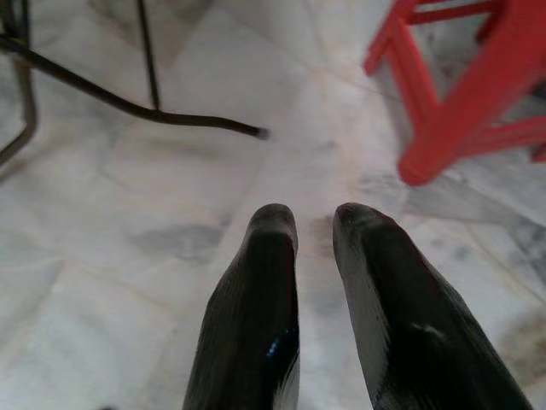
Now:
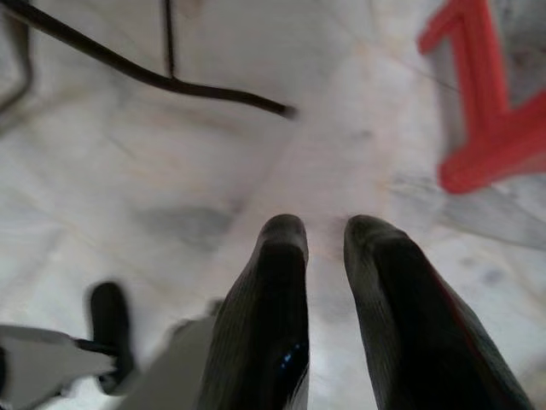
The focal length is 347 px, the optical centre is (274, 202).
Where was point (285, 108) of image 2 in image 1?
[258, 130]
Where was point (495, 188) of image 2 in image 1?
[448, 176]
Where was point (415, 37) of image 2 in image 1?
[360, 63]
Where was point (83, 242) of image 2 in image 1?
[83, 270]
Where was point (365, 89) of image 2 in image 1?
[325, 108]
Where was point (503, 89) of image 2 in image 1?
[432, 87]
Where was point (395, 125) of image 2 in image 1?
[355, 134]
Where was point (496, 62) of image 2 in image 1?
[423, 68]
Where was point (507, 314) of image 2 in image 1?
[480, 285]
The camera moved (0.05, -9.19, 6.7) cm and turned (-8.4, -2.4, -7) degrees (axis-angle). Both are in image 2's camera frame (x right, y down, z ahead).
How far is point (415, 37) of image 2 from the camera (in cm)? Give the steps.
Same point in image 1: (360, 63)
Lens distortion: small
Without the rotation = (360, 63) rotated by (8.4, 2.4, 7) degrees = (404, 11)
Disparity in y = 11 - 37 = -26 px
Pixels from centre = 11 - 202 = -191 px
Depth = (focal length * move down - pixels from centre * move ahead) / disparity = (347 * (-9.19) - (-191) * 6.7) / (-26) = (-3188.93 - (-1279.7)) / (-26) = -1909.23 / (-26) = 73.4 cm
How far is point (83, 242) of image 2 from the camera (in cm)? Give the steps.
Same point in image 1: (83, 270)
Lens distortion: small
Without the rotation = (83, 270) rotated by (8.4, 2.4, 7) degrees = (100, 196)
Disparity in y = 196 - 242 = -46 px
Pixels from centre = 196 - 202 = -6 px
Depth = (focal length * move down - pixels from centre * move ahead) / disparity = (347 * (-9.19) - (-6) * 6.7) / (-46) = (-3188.93 - (-40.2)) / (-46) = -3148.73 / (-46) = 68.5 cm
